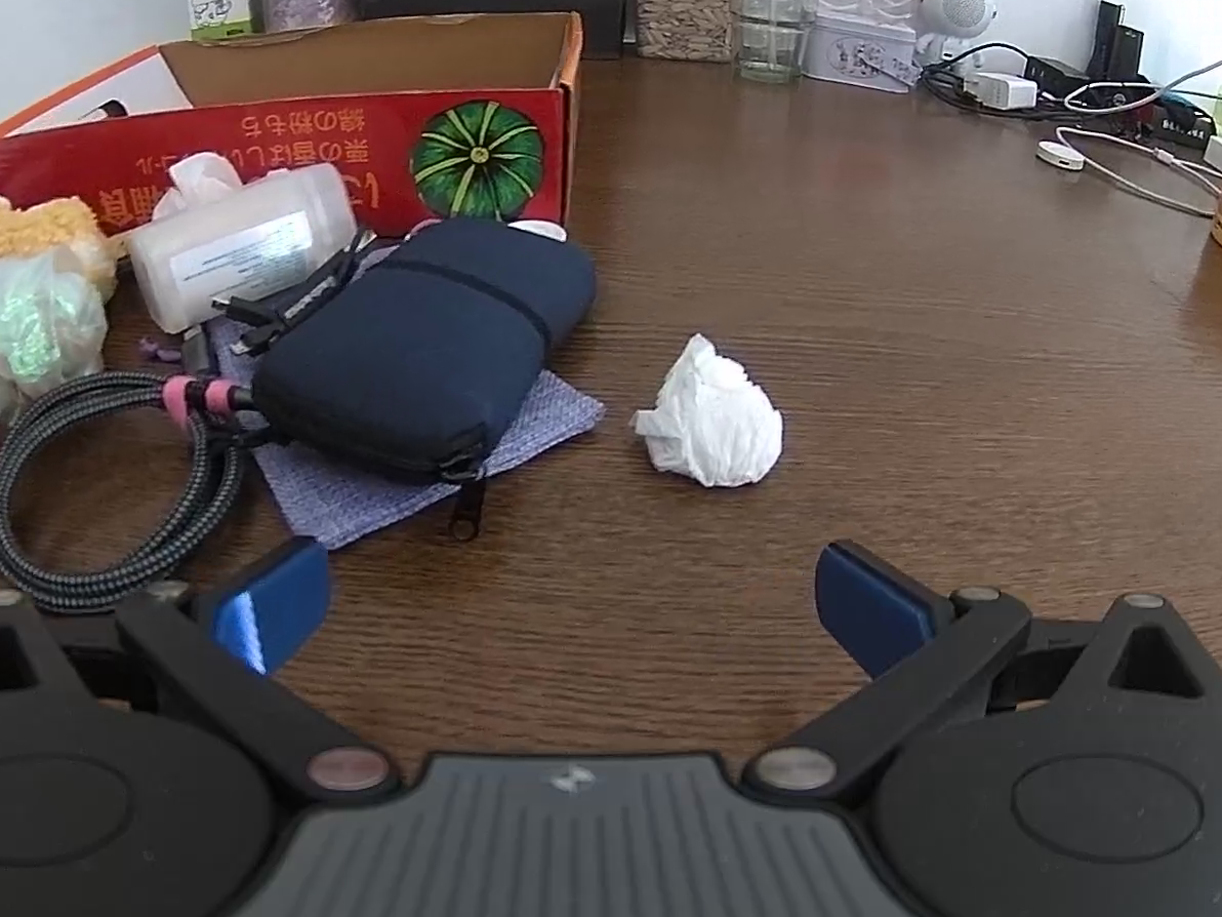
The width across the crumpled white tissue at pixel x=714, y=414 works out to 4.0 centimetres.
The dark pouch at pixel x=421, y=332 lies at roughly 21.0 centimetres from the camera.
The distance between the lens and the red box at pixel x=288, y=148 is 31.6 centimetres.
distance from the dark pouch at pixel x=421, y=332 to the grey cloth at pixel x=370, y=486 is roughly 4.5 centimetres
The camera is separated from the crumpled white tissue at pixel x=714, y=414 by 21.2 centimetres.
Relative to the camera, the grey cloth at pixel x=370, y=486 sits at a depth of 20.2 centimetres.
